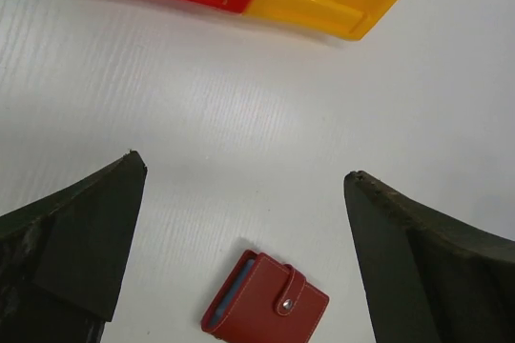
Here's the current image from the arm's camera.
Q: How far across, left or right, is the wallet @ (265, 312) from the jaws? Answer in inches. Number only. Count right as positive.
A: 0.5
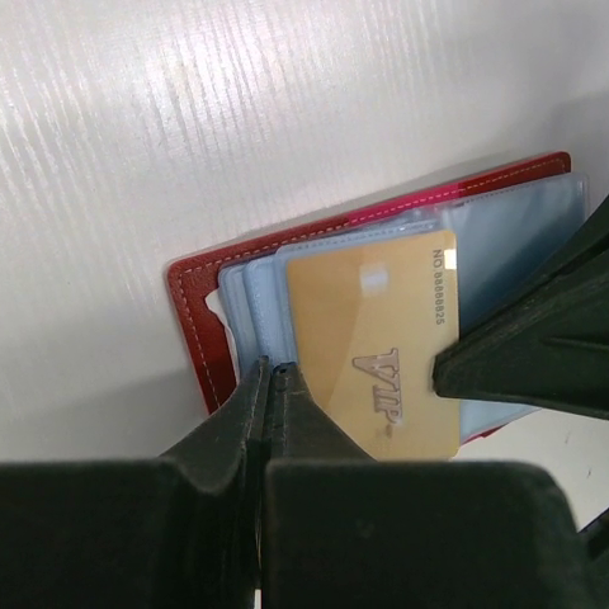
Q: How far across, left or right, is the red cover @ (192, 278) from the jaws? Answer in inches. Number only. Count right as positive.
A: -1.0
